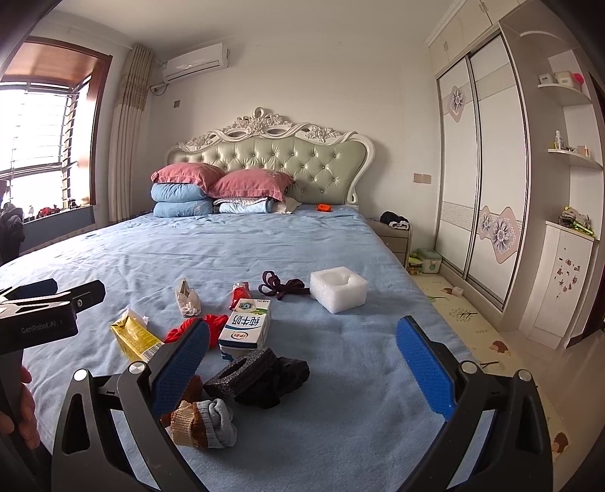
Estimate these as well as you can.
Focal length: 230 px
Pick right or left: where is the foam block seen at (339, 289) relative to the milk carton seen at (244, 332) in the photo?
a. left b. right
b
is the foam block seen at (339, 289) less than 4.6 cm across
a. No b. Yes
a
